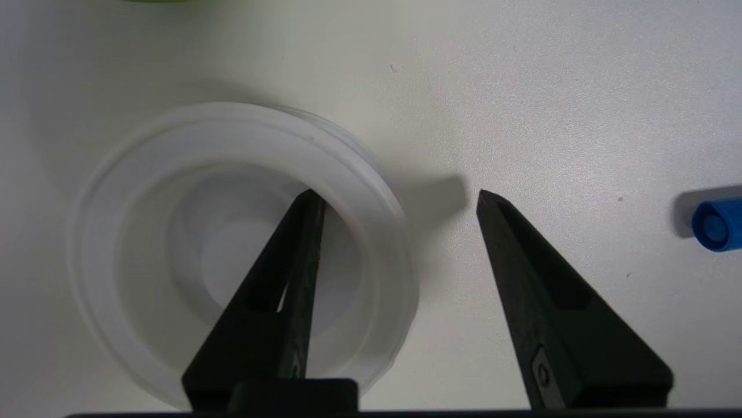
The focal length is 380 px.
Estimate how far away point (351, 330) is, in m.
0.13
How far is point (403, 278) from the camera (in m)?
0.11
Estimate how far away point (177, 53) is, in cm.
12.4
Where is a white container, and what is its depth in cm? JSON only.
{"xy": [186, 198], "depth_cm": 12.1}
